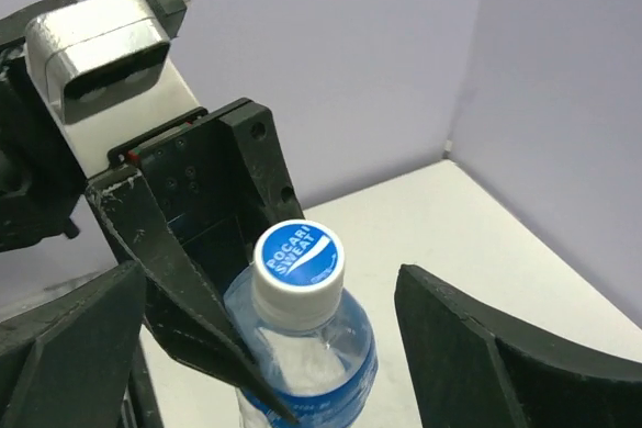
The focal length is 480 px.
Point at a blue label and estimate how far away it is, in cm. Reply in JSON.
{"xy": [300, 249], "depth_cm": 15.5}
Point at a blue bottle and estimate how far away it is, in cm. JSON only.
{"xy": [300, 318], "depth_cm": 15.8}
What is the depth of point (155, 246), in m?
0.190
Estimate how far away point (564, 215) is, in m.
0.785
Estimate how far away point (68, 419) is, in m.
0.094
